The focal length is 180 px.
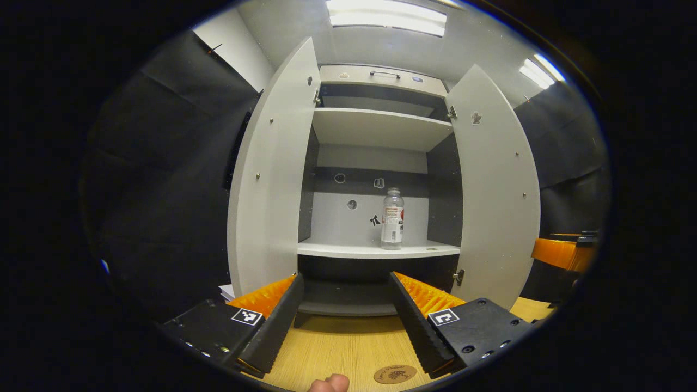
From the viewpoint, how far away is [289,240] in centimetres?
32.6

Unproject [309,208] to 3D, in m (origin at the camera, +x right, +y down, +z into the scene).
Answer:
(-0.148, 0.035, 0.592)

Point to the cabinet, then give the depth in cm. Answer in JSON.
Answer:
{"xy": [375, 131], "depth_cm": 56.6}

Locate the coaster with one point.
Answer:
[395,374]

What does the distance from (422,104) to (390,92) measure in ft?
0.470

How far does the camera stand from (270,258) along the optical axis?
0.231m

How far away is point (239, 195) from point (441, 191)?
0.613 metres

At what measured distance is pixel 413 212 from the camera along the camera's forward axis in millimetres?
689

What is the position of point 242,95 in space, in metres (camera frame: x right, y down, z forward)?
(-0.693, -0.744, 0.756)

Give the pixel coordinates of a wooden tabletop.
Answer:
(348, 343)

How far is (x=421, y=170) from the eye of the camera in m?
0.700

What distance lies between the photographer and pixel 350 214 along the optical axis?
2.212 ft

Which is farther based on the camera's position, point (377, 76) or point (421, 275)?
point (421, 275)

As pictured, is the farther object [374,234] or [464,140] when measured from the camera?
[374,234]

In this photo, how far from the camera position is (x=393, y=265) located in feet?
2.215

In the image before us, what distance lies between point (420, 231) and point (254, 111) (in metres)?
0.716

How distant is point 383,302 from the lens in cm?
46.4

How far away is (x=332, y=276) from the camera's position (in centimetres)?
66.3

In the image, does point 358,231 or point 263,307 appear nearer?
point 263,307

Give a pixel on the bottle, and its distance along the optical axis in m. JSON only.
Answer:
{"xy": [392, 219], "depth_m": 0.455}

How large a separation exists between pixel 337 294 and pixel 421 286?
50.6 centimetres
